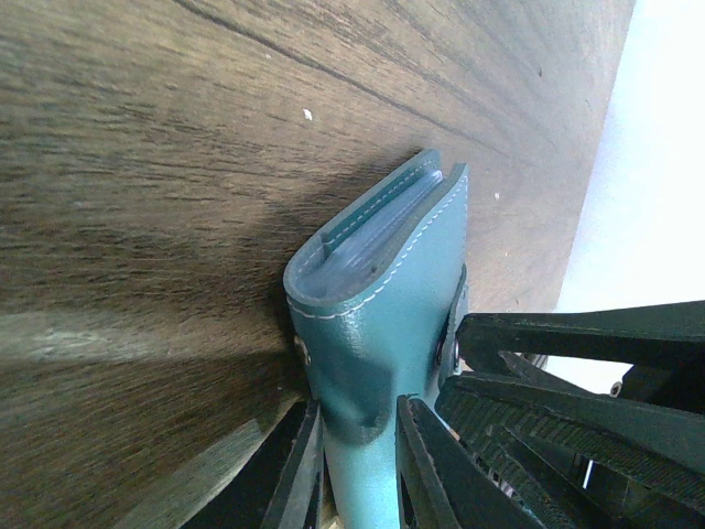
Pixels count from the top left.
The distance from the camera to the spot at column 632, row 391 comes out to 13.7 cm.
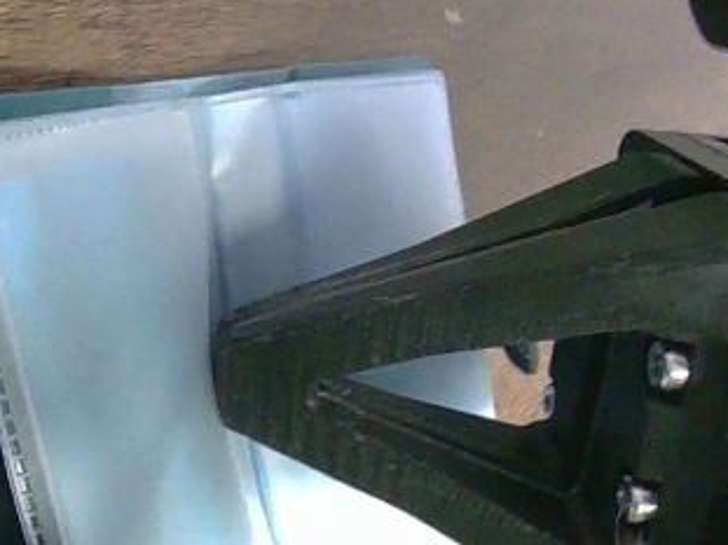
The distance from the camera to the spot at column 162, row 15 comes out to 14.1 cm.
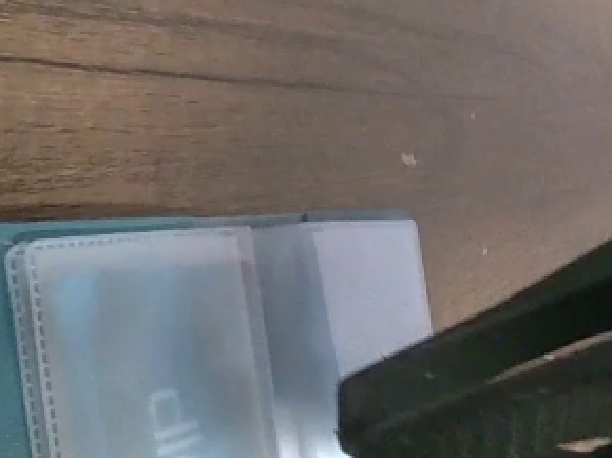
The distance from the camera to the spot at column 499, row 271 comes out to 31.1 cm.
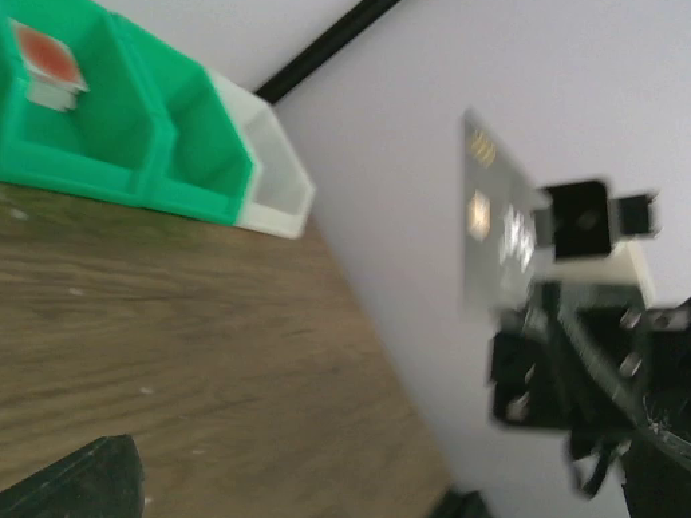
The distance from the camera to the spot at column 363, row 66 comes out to 87.3 cm.
